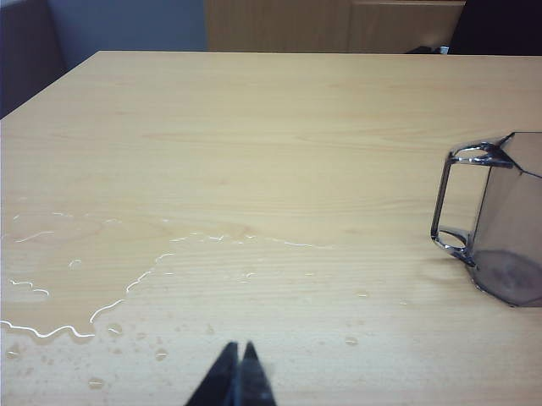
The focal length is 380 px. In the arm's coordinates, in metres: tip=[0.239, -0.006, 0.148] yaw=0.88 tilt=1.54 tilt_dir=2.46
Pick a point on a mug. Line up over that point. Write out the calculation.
Mug: at (500, 223)
Where the gripper would land: below the image
Error right in the image: about 0.150 m
Error up in the image: about 0.148 m
Image right, in the arm's axes = (cos(yaw), sin(yaw)) = (cos(0.88), sin(0.88)) = (0.637, 0.771)
Image up, in the arm's axes = (-sin(yaw), cos(yaw)) = (-0.771, 0.637)
Move = error right * image right + error up * image up = 0.150 * (0.637, 0.771) + 0.148 * (-0.771, 0.637) = (-0.019, 0.210) m
Target = tip + move = (0.239, -0.006) + (-0.019, 0.210) = (0.220, 0.204) m
Distance to move = sqrt((-0.019)^2 + 0.210^2) = 0.211 m
Lined up before the move (within 0.02 m)? 0.211 >= 0.02, so no
